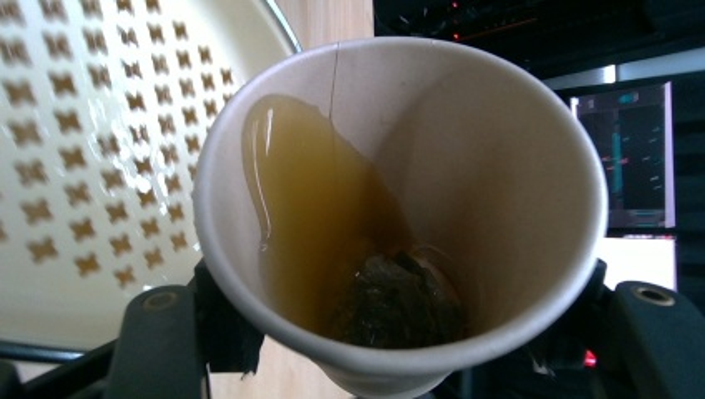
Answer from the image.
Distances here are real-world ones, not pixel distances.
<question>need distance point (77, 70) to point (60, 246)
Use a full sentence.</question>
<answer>Measured in 3D, the distance from point (77, 70) to point (60, 246) is 9.7 centimeters.</answer>
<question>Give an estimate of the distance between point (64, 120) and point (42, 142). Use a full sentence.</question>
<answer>The distance of point (64, 120) from point (42, 142) is about 1.6 centimeters.</answer>
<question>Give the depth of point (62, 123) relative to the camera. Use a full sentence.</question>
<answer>Along the camera's viewing axis, point (62, 123) is 19.3 centimeters out.</answer>
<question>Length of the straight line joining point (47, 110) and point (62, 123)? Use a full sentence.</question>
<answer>The distance separating point (47, 110) and point (62, 123) is roughly 0.9 centimeters.</answer>
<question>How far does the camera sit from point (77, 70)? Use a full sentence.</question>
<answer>Looking through the camera, point (77, 70) is about 19.9 centimeters away.</answer>
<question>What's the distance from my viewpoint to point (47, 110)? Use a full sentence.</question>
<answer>In camera coordinates, point (47, 110) has a depth of 18.8 centimeters.</answer>
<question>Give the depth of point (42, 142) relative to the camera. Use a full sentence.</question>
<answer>Point (42, 142) appears at a camera distance of 18.6 centimeters.</answer>
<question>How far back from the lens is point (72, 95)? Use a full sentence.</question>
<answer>The camera sees point (72, 95) at a depth of 19.7 centimeters.</answer>
